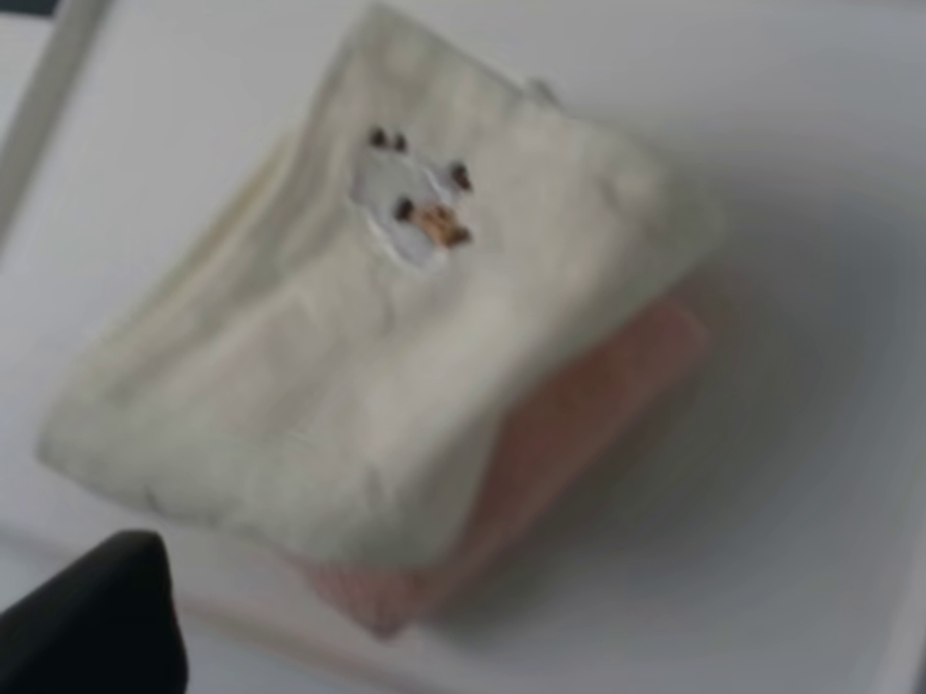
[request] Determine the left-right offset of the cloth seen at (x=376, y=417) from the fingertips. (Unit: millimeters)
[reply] 38 millimetres to the left or so.
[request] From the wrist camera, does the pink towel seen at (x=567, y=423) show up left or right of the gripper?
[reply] Right!
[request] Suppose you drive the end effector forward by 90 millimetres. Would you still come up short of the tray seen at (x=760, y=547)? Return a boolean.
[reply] True
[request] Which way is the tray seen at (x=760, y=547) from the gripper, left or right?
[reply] The answer is right.
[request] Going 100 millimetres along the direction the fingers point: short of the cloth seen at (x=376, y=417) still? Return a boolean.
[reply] True
